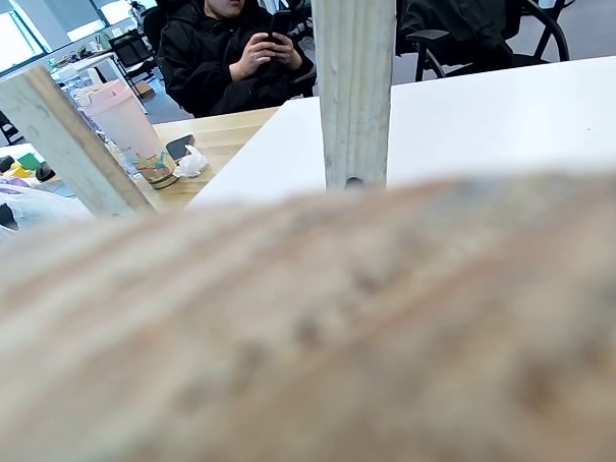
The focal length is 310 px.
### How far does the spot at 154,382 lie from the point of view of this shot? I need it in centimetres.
~5.5 cm.

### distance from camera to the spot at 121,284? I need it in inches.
~3.3 in.

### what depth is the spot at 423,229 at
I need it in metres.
~0.090 m.

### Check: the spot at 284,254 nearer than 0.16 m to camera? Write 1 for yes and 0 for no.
1

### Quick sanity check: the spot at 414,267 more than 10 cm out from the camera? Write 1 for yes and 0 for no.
0

